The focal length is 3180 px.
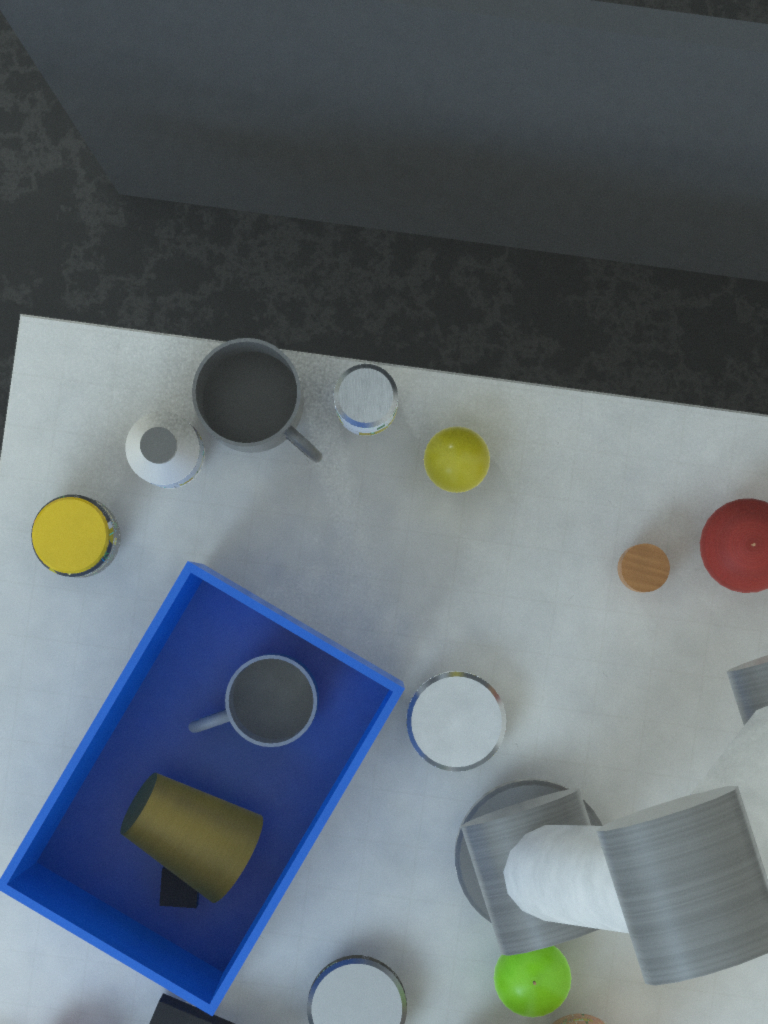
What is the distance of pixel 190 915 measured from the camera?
2.73 meters

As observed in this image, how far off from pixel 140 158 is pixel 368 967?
0.94 metres

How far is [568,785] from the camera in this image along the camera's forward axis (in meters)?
2.74

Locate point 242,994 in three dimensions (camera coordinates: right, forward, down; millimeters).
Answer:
(-122, 2734, 415)

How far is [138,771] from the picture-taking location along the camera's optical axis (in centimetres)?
273.7

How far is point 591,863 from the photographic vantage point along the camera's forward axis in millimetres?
2272

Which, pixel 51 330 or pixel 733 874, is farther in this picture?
pixel 51 330

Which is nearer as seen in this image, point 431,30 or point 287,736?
point 431,30

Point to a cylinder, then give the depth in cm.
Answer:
[643,568], 270.2 cm

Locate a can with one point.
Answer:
(366, 399)

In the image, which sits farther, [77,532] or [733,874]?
[77,532]

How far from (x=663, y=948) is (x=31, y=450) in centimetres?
87.1

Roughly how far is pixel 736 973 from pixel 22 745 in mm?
645

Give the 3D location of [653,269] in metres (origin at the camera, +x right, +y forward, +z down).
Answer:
(0.302, 3.564, -0.272)

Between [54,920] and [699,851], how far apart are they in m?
0.63

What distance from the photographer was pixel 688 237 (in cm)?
326.9

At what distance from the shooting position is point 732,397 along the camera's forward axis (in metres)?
3.56

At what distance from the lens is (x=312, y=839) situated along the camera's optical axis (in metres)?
2.52

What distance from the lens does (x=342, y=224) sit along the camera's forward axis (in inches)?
140.35
